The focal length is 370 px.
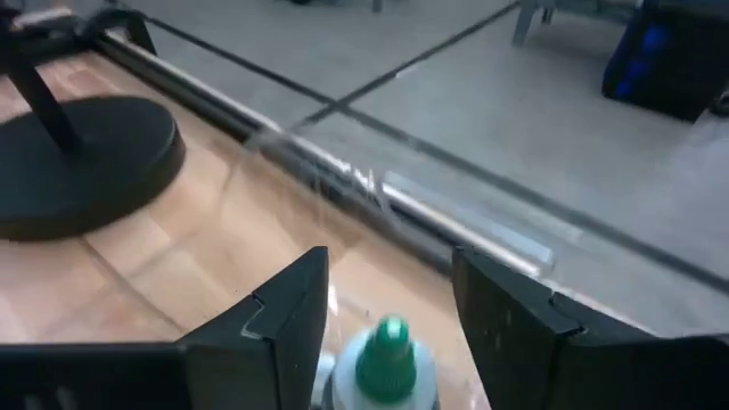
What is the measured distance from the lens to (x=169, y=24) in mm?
2777

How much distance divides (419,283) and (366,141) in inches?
61.78

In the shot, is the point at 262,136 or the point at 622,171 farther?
the point at 622,171

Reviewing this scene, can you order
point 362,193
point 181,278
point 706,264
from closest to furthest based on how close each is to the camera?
point 181,278 < point 362,193 < point 706,264

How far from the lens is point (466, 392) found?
0.185m

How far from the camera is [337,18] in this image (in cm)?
286.2

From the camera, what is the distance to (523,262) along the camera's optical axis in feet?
0.722

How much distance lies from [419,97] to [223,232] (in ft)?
6.376

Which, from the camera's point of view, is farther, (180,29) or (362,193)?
(180,29)

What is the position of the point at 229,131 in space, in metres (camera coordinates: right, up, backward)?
(-0.120, 0.064, -0.333)

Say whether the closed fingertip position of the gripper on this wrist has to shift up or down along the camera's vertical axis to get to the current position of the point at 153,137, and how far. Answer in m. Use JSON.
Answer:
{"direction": "up", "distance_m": 0.070}

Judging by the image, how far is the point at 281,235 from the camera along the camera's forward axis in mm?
256

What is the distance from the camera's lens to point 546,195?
1.537 meters

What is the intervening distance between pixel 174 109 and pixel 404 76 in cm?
202.4

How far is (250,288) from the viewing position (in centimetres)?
22.5

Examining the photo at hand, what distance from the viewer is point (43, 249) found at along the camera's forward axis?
243mm

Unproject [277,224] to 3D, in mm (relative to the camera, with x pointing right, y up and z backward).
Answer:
(-60, -16, -262)

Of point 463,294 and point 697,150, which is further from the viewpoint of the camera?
point 697,150

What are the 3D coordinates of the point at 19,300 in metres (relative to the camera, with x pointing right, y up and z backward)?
(-0.203, -0.058, -0.217)

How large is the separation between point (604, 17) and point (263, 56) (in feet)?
7.138

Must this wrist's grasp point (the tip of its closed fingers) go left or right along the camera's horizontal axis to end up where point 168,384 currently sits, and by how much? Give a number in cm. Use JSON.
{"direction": "left", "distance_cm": 2.9}

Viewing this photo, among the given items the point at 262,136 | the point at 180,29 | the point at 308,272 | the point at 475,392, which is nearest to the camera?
the point at 308,272

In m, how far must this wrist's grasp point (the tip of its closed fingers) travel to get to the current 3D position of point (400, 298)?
0.120

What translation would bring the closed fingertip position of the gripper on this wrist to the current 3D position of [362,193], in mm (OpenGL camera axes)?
(-11, 25, -158)

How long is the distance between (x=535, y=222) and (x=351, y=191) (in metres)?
1.351

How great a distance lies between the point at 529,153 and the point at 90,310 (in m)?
1.804

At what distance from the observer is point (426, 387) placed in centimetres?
9.2
